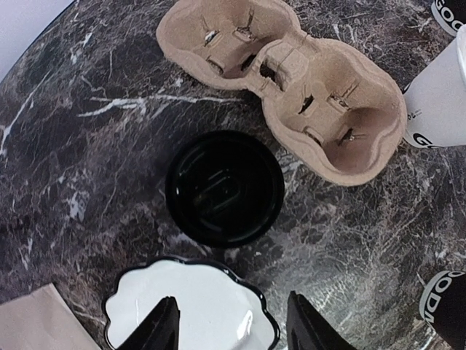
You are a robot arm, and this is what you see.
Input: Swinging the camera right or left: which one points it more away from the cup?
Output: Left.
Input: After a pan to centre the cup that stops halfway, on which side of centre does the cup remain, right or left?
Output: Right.
Input: Discarding the one that sits higher in the picture, which of the cup or the black lid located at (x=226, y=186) is kept?
Output: The black lid.
